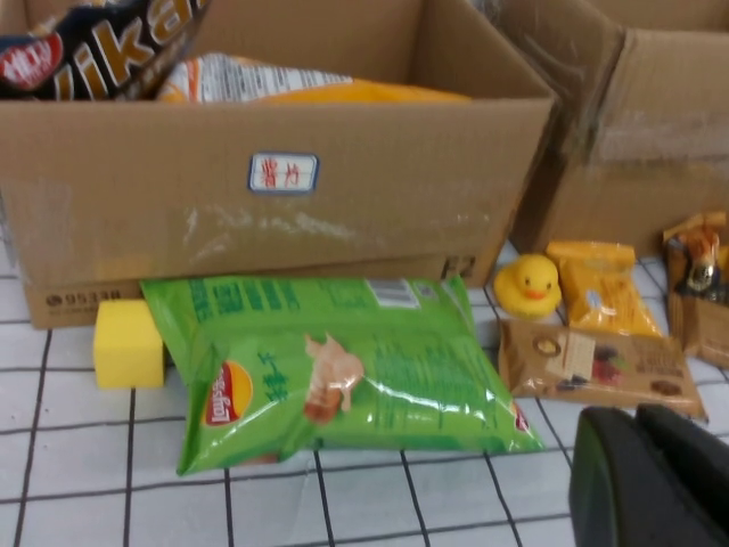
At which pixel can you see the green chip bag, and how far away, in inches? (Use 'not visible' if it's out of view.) x=342, y=376, 13.7 inches
